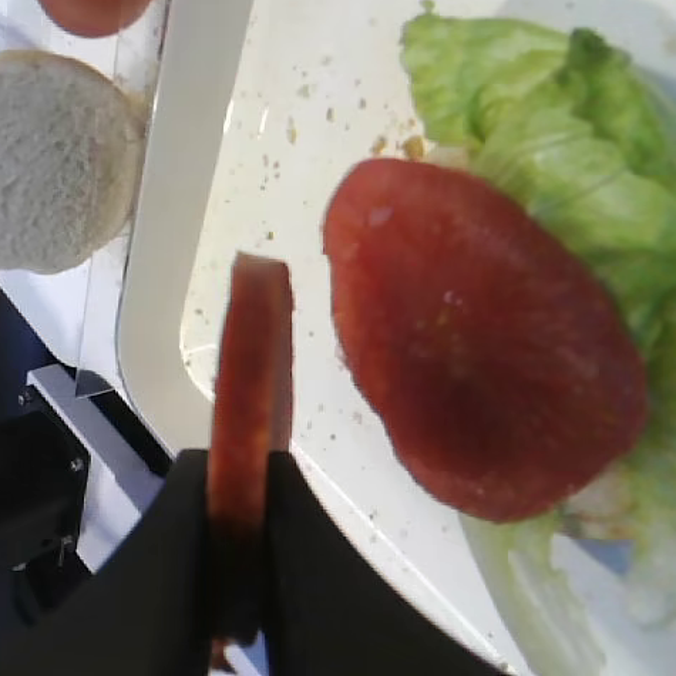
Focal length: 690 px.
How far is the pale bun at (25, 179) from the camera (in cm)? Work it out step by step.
Real span ≈ 8.0 cm
Edge pixels: (25, 50), (25, 269)
Span in the image = 269 - 50 = 219 px
Distance = focal length * real span / span in the image = 690 * 8.0 / 219 = 25.2 cm
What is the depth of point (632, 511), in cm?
13.6
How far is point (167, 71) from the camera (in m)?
0.214
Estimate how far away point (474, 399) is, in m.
0.138
